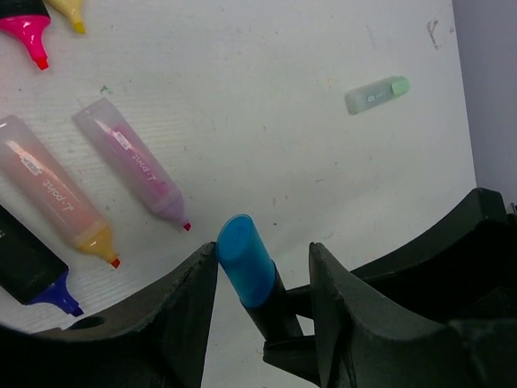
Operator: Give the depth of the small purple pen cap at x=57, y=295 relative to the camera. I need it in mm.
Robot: 194 millimeters.
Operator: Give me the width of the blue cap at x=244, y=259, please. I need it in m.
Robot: 0.020 meters.
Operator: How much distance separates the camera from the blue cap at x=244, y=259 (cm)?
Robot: 14.2 centimeters.
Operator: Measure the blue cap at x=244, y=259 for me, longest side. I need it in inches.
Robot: 1.5 inches.
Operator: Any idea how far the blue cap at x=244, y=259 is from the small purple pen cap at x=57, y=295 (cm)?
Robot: 12.7 centimeters.
